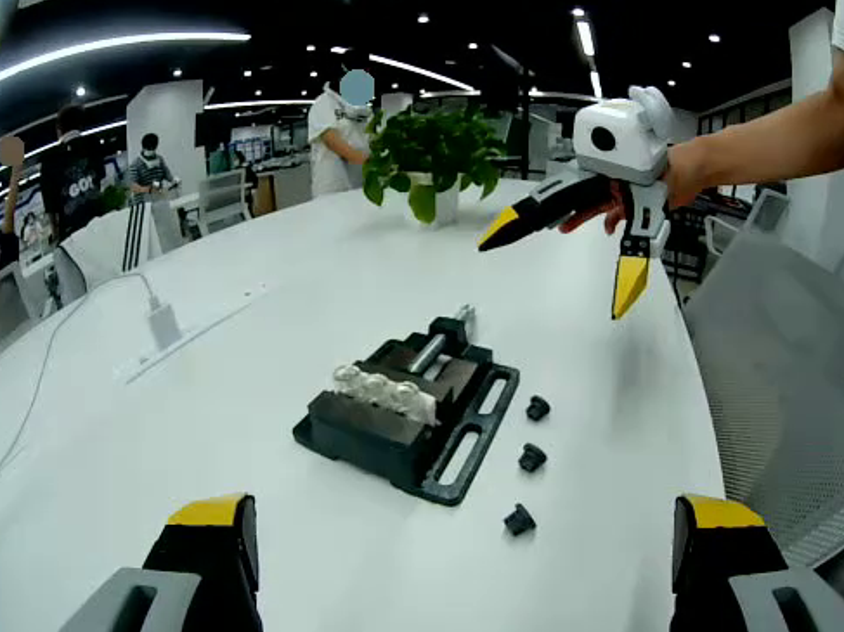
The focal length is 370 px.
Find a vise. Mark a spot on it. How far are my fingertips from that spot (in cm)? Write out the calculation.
Where the fingertips would meet: at (471, 518), depth ~ 11.6 cm
Vise: at (366, 426), depth ~ 20.9 cm
Forward = object depth - fingertip depth = 20.9 - 11.6 = 9.3 cm
Right of the fingertips ~ -6.0 cm
Down from the fingertips ~ -1.1 cm
Straight-line distance = sqrt(forward**2 + right**2 + down**2) = sqrt(9.3**2 + (-6.0)**2 + (-1.1)**2) = 11.1 cm
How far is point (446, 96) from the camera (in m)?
4.99
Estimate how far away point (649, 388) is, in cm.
31.2
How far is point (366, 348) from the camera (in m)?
0.36
